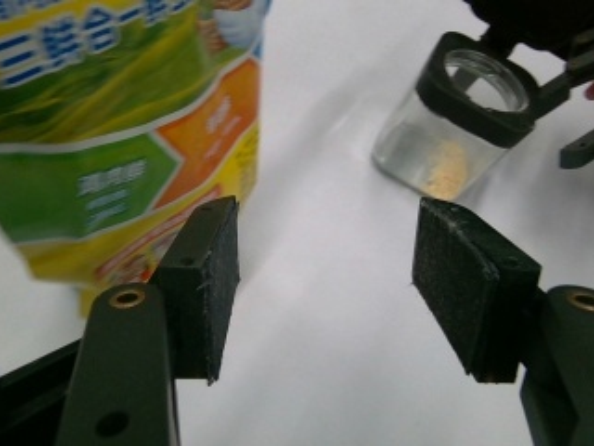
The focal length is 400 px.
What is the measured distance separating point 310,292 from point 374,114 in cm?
17.2

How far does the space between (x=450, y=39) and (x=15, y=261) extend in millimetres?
288

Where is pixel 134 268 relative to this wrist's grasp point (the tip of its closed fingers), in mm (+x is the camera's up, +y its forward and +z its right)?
(-11, 6, -55)

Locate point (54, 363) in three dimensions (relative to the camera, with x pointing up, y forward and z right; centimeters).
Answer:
(-2.4, 6.7, -4.1)

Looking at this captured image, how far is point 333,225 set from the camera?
26.5cm

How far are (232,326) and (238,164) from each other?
9.5 centimetres

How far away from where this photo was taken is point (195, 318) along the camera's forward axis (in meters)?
0.075

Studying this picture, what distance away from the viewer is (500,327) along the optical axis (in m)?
0.076

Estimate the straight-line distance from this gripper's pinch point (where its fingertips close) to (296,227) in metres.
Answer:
0.145

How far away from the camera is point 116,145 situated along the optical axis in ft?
0.318

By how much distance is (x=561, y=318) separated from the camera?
0.213 feet

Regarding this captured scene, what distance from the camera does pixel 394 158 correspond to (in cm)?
29.0

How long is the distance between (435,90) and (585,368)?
8.32 inches

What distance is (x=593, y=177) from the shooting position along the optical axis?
376 millimetres

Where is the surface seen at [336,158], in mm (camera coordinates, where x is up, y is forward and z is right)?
(47, 297, 29)

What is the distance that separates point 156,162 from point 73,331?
0.406 ft

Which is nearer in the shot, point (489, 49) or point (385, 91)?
point (489, 49)

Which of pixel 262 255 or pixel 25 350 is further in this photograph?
pixel 262 255

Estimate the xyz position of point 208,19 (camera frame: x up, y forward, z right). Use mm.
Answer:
(57, 112, -25)

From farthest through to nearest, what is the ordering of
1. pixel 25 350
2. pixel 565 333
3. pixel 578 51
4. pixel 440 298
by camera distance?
pixel 578 51
pixel 25 350
pixel 440 298
pixel 565 333

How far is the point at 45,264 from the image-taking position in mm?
104

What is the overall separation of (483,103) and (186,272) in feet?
0.859

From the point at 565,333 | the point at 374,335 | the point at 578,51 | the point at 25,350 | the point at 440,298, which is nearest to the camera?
the point at 565,333

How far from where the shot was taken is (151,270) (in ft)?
0.422

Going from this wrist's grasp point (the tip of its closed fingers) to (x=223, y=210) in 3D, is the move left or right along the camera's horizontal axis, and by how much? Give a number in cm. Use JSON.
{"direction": "left", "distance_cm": 2.5}

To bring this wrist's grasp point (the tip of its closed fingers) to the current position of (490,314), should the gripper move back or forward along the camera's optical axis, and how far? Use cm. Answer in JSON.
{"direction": "back", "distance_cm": 3.7}
